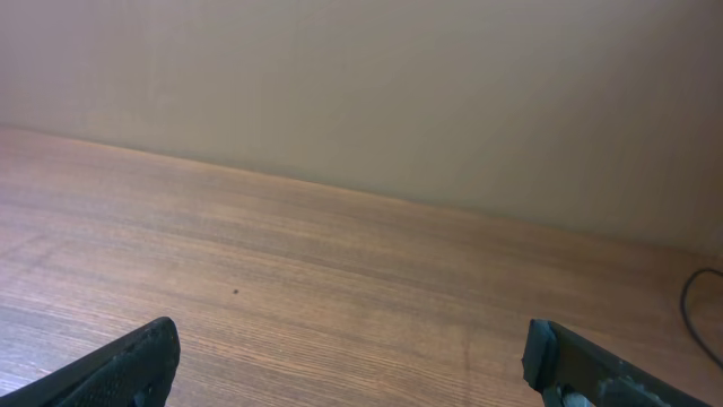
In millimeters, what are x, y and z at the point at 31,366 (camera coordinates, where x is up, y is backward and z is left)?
(-123, -273, 246)

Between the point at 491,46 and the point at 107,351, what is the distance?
58.0 cm

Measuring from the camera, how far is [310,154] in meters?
0.645

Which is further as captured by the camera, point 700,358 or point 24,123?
point 24,123

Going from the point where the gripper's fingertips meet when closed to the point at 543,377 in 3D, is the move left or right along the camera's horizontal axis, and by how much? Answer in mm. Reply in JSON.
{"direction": "right", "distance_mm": 46}

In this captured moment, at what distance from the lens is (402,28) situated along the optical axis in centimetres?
53.9

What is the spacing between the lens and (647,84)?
1.701ft

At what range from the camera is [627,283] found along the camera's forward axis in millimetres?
488

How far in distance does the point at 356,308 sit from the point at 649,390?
1.081 feet

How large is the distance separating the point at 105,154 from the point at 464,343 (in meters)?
0.664

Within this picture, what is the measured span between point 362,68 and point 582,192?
16.20 inches

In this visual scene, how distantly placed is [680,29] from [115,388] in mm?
689

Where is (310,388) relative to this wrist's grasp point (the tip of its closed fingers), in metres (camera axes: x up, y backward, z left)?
(-0.111, -0.193, 0.037)

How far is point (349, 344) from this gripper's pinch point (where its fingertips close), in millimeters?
256

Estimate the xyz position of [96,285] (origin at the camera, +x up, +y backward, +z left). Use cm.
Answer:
(-8.2, -35.8, 25.7)

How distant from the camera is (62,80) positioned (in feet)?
2.163

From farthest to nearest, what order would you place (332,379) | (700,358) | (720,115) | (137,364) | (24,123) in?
(24,123), (720,115), (700,358), (332,379), (137,364)

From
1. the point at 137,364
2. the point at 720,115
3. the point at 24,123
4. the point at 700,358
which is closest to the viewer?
the point at 137,364

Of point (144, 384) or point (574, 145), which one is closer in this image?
point (144, 384)

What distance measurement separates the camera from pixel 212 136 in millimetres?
659

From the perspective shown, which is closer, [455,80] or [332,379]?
[332,379]

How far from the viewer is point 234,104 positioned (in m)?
0.629

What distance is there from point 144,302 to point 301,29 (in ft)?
1.430

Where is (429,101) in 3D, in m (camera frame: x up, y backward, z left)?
(0.160, -0.576, -0.113)

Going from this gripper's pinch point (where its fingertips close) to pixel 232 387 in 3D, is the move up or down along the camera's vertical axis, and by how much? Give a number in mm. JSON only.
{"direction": "down", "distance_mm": 107}

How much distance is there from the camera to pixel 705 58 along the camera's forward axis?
0.496 meters

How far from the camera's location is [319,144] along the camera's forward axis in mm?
634
